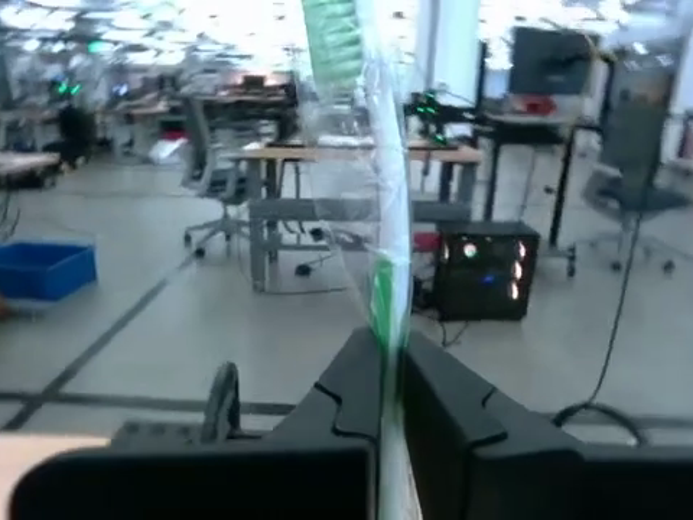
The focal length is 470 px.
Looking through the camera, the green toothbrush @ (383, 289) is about 4.2 inches away.
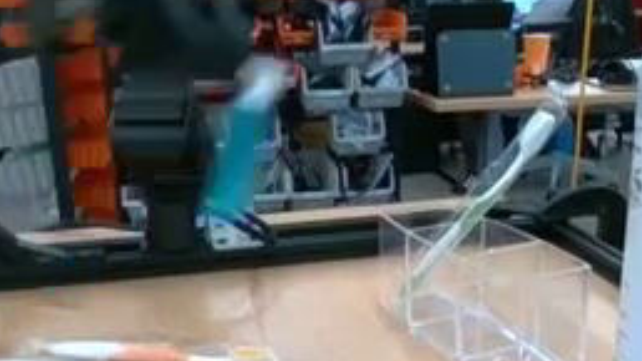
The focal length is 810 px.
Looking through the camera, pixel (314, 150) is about 96.6 inches away.
